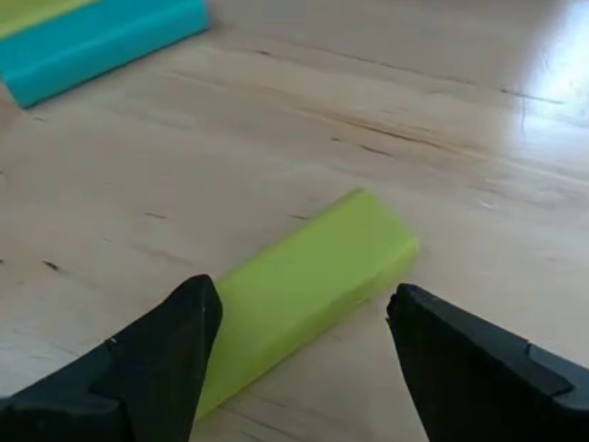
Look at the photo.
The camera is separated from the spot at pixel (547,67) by 16.3 centimetres.
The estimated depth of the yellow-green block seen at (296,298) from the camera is 11.5 centimetres.
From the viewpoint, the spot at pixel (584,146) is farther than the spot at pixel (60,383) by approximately 9.0 centimetres.
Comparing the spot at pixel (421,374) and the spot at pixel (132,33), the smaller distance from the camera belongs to the spot at pixel (421,374).
